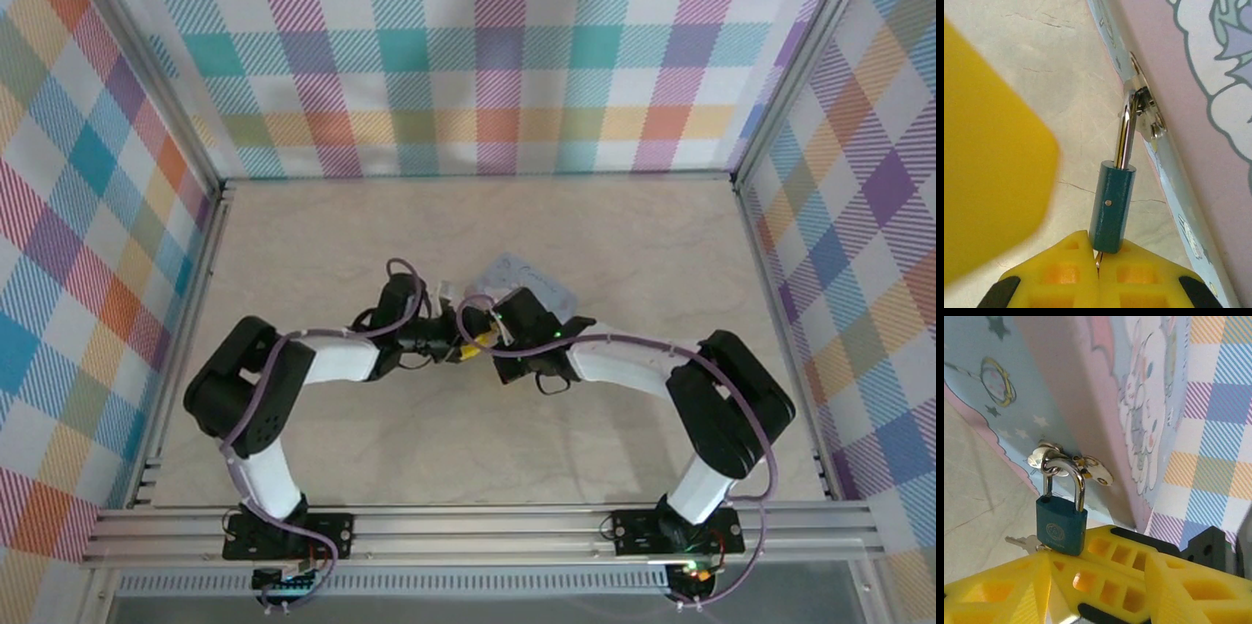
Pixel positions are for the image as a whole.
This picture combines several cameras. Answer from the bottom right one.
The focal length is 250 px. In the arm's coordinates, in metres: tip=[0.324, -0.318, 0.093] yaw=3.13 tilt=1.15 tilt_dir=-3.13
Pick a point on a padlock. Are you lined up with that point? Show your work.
Padlock: pixel (1061, 523)
Spot straight below the gripper: (955, 518)
Offset right in the picture ≈ 0.014 m
Offset up in the picture ≈ 0.003 m
Picture right, in the arm's axes = (cos(yaw), sin(yaw)) = (cos(3.13), sin(3.13)) = (-1.000, 0.012)
Picture up, in the arm's axes = (-sin(yaw), cos(yaw)) = (-0.012, -1.000)
Move = offset right × picture right + offset up × picture up = 0.014 × (-1.000, 0.012) + 0.003 × (-0.012, -1.000) = (-0.014, -0.003) m
Goal = tip + move = (0.324, -0.318) + (-0.014, -0.003) = (0.310, -0.321) m
Length of the move = √((-0.014)² + (-0.003)²) = 0.014 m
Lined up (within 0.02 m)? 0.014 < 0.02, so yes
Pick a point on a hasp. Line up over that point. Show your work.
Hasp: pixel (1090, 472)
Spot straight below the gripper: (955, 518)
Offset right in the picture ≈ 0.022 m
Offset up in the picture ≈ 0.027 m
Picture right, in the arm's axes = (cos(yaw), sin(yaw)) = (cos(3.13), sin(3.13)) = (-1.000, 0.012)
Picture up, in the arm's axes = (-sin(yaw), cos(yaw)) = (-0.012, -1.000)
Move = offset right × picture right + offset up × picture up = 0.022 × (-1.000, 0.012) + 0.027 × (-0.012, -1.000) = (-0.022, -0.027) m
Goal = tip + move = (0.324, -0.318) + (-0.022, -0.027) = (0.302, -0.345) m
Length of the move = √((-0.022)² + (-0.027)²) = 0.035 m
Lined up before moving (within 0.02 m)? 0.035 ≥ 0.02, so no
